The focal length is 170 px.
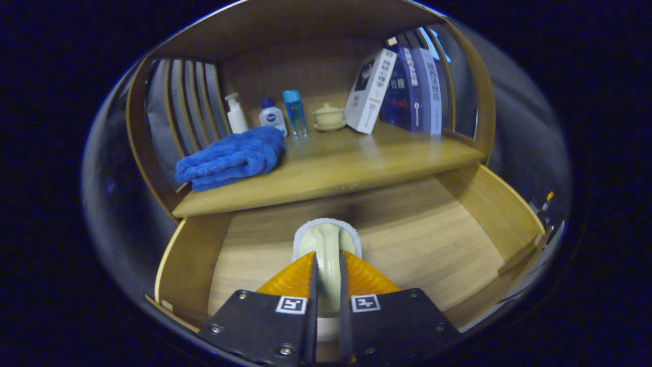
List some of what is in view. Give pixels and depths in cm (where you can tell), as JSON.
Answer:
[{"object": "worktop", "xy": [357, 162], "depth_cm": 22.3}, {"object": "pale-handled brush", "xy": [326, 240]}, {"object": "leaning white book", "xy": [367, 91], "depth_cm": 28.8}, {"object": "small white bottle", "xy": [273, 118], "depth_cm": 36.8}, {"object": "open drawer", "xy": [433, 240], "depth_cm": 21.8}, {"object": "blue books", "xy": [413, 91], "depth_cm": 26.2}]

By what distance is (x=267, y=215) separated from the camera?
0.329 metres

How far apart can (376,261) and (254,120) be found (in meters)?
0.502

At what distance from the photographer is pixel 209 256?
213 millimetres

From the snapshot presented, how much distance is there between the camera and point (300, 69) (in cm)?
35.1

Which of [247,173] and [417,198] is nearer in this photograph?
[247,173]

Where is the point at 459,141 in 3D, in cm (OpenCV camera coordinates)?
(26.7, -11.4, 25.2)

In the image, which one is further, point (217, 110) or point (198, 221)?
point (217, 110)

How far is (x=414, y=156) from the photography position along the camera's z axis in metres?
0.220

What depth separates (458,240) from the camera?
0.201 m

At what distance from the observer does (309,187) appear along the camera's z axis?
7.25 inches

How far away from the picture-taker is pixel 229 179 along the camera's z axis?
0.723 feet

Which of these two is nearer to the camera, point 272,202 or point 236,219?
point 272,202

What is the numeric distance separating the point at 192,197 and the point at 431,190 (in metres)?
0.462

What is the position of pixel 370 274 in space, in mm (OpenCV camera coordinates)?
(27, 65, 97)

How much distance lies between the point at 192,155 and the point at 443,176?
49.0cm

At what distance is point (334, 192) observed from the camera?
0.607 ft

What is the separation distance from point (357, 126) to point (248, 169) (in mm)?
241
